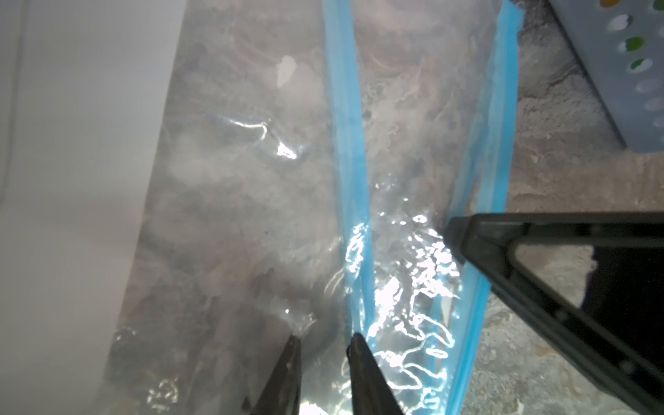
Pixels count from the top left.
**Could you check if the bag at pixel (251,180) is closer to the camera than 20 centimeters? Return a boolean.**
true

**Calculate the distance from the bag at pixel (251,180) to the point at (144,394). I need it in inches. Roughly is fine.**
3

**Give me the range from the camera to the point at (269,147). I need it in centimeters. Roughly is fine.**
9

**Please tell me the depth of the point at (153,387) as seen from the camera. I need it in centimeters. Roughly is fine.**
8

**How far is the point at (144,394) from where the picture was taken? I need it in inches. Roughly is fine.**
3

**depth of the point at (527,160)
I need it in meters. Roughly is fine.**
0.14

